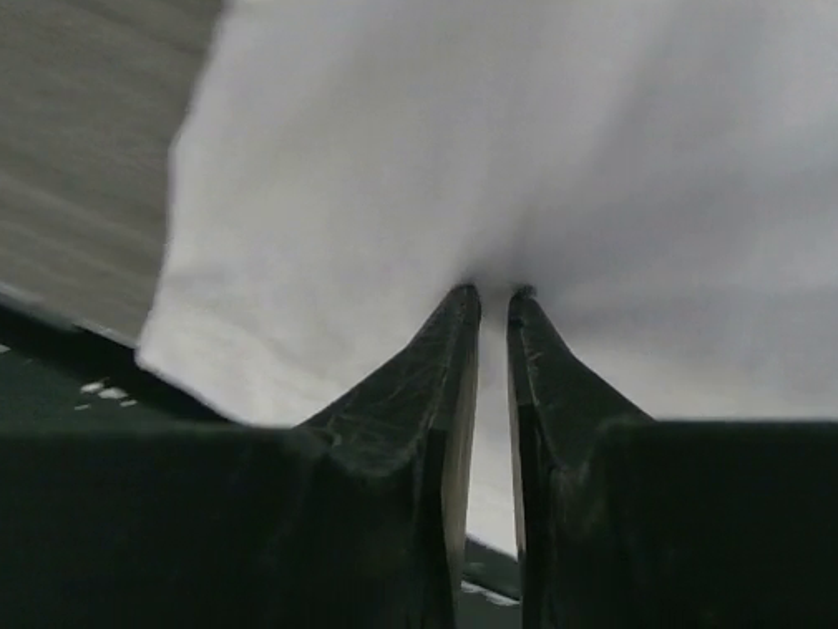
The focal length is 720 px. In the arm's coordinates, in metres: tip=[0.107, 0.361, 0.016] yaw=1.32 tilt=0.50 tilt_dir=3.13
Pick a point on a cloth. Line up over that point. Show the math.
Cloth: pixel (750, 85)
Spot straight below the gripper: (492, 301)
Offset right in the picture ≈ 0.047 m
Offset up in the picture ≈ 0.048 m
Picture right, in the arm's axes = (cos(yaw), sin(yaw)) = (cos(1.32), sin(1.32)) = (0.248, 0.969)
Picture up, in the arm's axes = (-sin(yaw), cos(yaw)) = (-0.969, 0.248)
Move = offset right * picture right + offset up * picture up = 0.047 * (0.248, 0.969) + 0.048 * (-0.969, 0.248) = (-0.035, 0.057) m
Target = tip + move = (0.107, 0.361) + (-0.035, 0.057) = (0.072, 0.418) m
Distance to move = sqrt((-0.035)^2 + 0.057^2) = 0.067 m
Lined up to begin with (within 0.02 m)? 0.067 >= 0.02, so no
